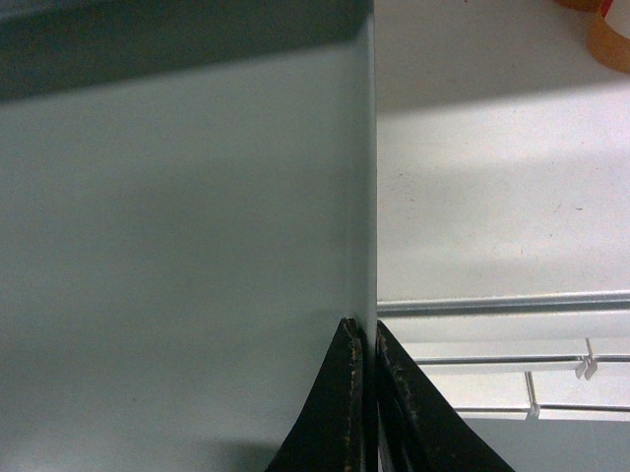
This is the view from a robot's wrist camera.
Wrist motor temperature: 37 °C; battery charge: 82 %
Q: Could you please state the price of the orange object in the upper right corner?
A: The photo does not show its price.
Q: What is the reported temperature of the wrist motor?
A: The wrist motor temperature is reported as 37 °C.
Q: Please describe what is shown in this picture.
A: The picture shows dark gripper fingers at the bottom, a smooth grey area on the left, and a pale surface with metallic strips on the right, with part of an orange object in the upper right corner.
Q: I'm trying to figure out if the spot at pixel [328, 428] or the spot at pixel [233, 395] is closer to the camera. Which?
A: The spot at pixel [328, 428].
Q: hey which is further back, the spot at pixel [607, 69] or the spot at pixel [443, 27]
A: The spot at pixel [443, 27].
Q: how far away is the spot at pixel [452, 283] from the point at [178, 247]
A: 0.147 m.
Q: Would you say the point at [178, 247] or the spot at pixel [452, 283] is farther from the camera?
A: The spot at pixel [452, 283].
